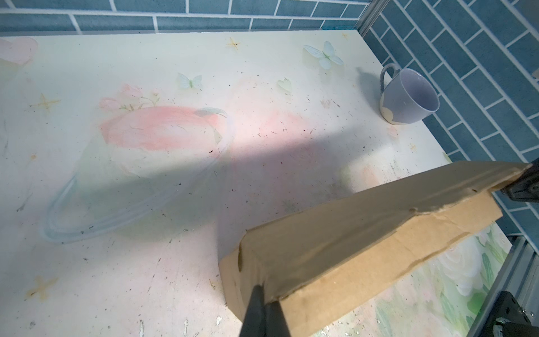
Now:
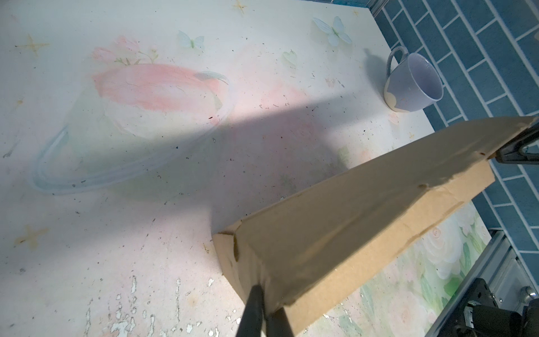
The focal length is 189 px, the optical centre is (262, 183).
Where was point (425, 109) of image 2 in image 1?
[424, 119]
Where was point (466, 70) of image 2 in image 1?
[460, 78]
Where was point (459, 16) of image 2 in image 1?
[445, 29]
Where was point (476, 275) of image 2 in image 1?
[501, 287]
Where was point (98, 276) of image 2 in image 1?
[106, 323]
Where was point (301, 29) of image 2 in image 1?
[293, 57]
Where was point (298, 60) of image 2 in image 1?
[292, 86]
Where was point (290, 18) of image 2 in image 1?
[281, 48]
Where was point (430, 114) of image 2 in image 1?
[429, 123]
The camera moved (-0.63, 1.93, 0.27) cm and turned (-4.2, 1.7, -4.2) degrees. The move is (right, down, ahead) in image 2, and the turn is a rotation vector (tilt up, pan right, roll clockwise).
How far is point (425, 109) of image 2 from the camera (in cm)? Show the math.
In image 1: (424, 119)
Lens distortion: small
Corrected for the turn = (424, 119) rotated by (4.2, -1.7, 4.2) degrees = (423, 117)
Shift in y = 117 - 109 = 8 px, too small to triangulate
Depth by eye ≈ 59.2 cm
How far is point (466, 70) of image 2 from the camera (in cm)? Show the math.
In image 1: (460, 78)
Lens distortion: small, but non-square pixels can throw off triangulation
Depth by eye ≈ 50.0 cm
